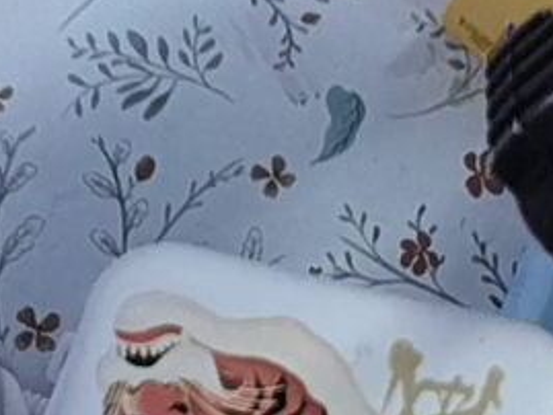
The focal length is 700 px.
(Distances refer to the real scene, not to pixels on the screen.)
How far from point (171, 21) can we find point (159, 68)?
0.018 meters

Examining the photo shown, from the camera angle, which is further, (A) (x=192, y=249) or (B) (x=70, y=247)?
(B) (x=70, y=247)

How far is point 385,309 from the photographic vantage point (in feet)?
0.239

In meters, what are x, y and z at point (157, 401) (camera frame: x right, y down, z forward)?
(-0.012, 0.020, 0.069)

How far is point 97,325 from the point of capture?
72 millimetres

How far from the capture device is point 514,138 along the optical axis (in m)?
0.068

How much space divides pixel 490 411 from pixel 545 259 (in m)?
0.129

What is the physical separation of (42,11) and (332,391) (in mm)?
191

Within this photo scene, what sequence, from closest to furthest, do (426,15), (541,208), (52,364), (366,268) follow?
1. (541,208)
2. (52,364)
3. (366,268)
4. (426,15)

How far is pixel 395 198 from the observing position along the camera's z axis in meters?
0.212

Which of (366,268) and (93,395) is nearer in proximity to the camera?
(93,395)

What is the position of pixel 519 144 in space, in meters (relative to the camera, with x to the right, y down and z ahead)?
(0.024, -0.006, 0.068)

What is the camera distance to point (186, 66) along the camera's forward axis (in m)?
0.219

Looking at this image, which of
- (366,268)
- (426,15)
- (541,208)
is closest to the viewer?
(541,208)

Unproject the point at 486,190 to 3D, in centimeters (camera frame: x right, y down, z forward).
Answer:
(6.7, -0.5, 21.6)

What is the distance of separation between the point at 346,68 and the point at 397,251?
2.44 inches

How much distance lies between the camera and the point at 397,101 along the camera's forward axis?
0.729 ft

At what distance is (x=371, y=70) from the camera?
8.83 inches

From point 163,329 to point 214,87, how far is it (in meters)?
0.155

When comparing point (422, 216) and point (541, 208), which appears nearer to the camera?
point (541, 208)

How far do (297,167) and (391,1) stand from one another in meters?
0.071

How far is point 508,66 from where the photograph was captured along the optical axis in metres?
0.079

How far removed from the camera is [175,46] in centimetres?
22.1
